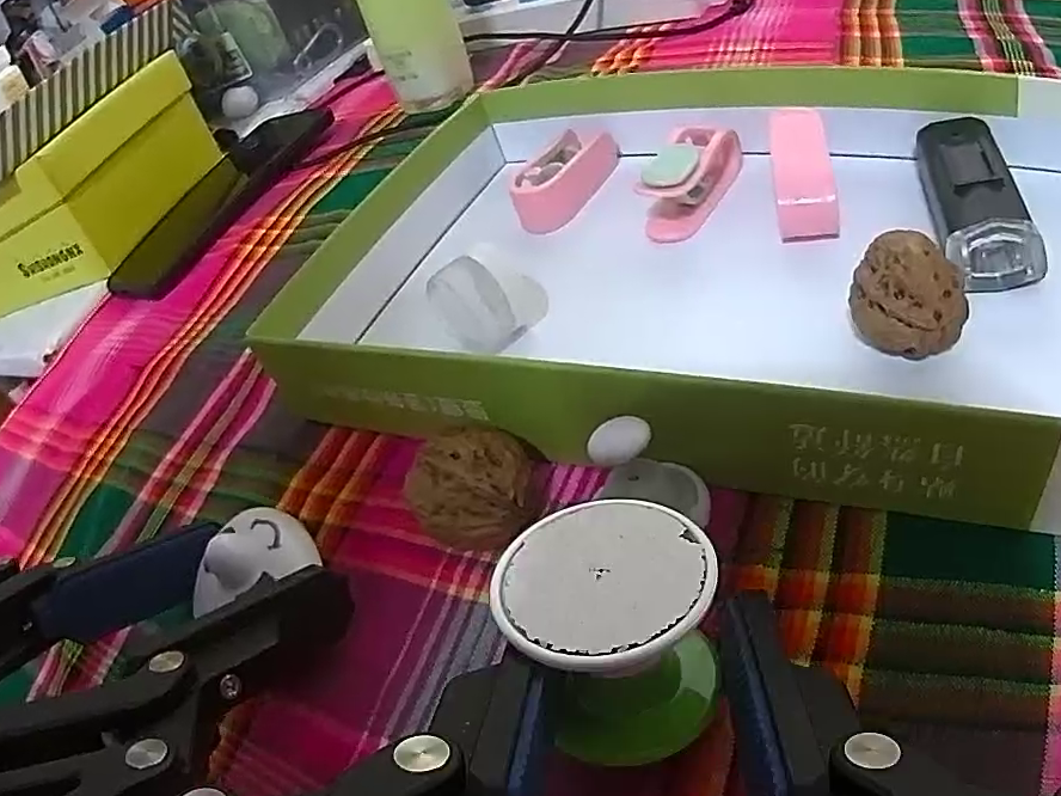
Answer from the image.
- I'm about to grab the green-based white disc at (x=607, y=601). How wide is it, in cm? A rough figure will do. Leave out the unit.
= 3
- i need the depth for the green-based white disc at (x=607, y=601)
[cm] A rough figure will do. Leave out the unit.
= 10
